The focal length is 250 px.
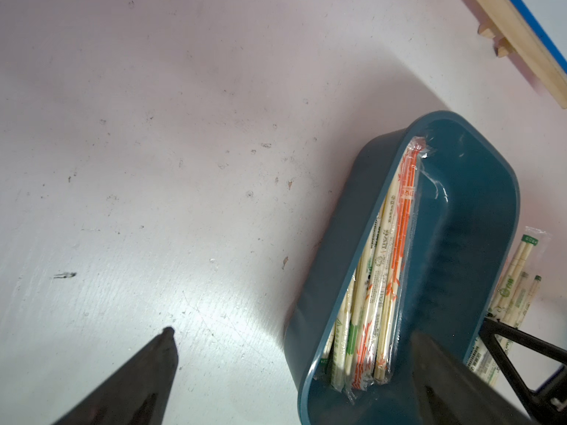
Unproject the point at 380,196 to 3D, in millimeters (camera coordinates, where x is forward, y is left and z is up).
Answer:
(164, -65, 10)

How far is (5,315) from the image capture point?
152 mm

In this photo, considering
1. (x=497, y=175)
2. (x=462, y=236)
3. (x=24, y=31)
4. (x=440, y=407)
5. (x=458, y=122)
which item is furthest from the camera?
(x=462, y=236)

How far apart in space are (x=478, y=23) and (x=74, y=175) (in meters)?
0.382

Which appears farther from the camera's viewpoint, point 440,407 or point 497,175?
point 497,175

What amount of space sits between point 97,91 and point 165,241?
0.096m

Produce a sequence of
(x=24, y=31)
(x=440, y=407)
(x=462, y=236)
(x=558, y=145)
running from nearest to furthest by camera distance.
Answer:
1. (x=440, y=407)
2. (x=24, y=31)
3. (x=462, y=236)
4. (x=558, y=145)

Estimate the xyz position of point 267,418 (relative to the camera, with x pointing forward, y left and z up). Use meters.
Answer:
(0.233, 0.014, -0.180)

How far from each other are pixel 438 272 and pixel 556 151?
272 mm

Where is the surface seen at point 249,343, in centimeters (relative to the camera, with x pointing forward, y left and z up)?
(21.3, 2.9, -10.4)

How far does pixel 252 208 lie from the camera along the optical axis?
0.196 meters

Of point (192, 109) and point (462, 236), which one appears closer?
point (192, 109)

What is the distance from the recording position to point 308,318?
0.622 ft

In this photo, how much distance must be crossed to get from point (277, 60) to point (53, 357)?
24.2 centimetres

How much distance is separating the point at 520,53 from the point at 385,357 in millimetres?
313

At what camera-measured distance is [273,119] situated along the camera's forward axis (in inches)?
7.50

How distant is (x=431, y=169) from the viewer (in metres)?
0.250

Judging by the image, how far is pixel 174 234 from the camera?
17.8 cm

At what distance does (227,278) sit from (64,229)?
10.7 centimetres

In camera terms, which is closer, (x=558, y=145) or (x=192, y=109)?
(x=192, y=109)

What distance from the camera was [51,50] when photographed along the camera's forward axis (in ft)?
0.463

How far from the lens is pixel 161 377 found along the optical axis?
3.45 inches

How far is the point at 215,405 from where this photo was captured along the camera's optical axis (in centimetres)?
21.2
